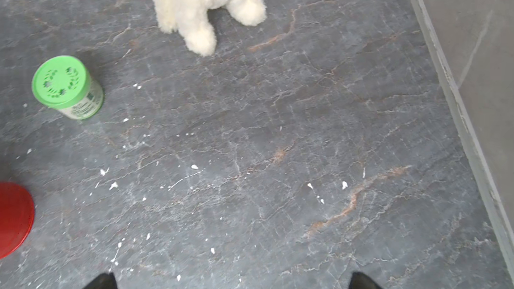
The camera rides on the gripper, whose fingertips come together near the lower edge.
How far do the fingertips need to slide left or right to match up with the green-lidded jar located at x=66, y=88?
21.9 cm left
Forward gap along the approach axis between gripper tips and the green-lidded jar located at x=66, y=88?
24.2 cm
